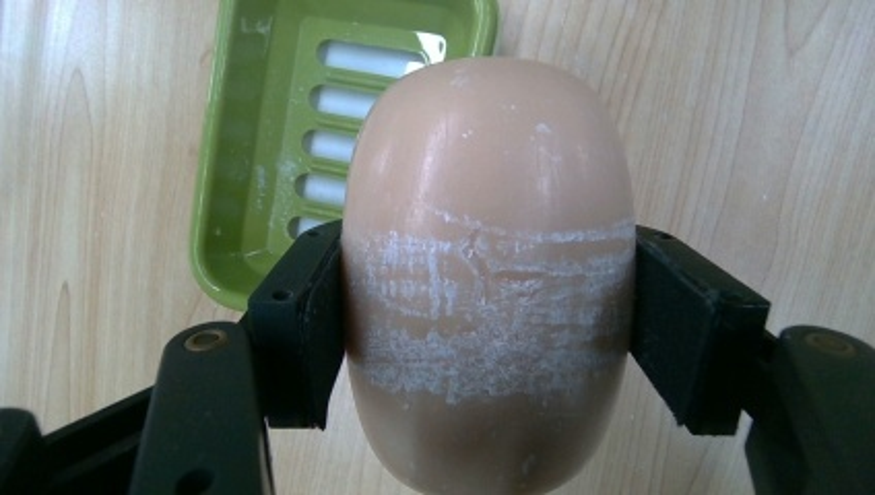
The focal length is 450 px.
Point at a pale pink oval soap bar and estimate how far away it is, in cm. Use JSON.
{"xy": [488, 240], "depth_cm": 6.5}
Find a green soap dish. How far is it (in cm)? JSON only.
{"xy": [310, 54], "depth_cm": 16.6}
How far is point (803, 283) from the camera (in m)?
0.164
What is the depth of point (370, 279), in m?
0.070
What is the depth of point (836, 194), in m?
0.159
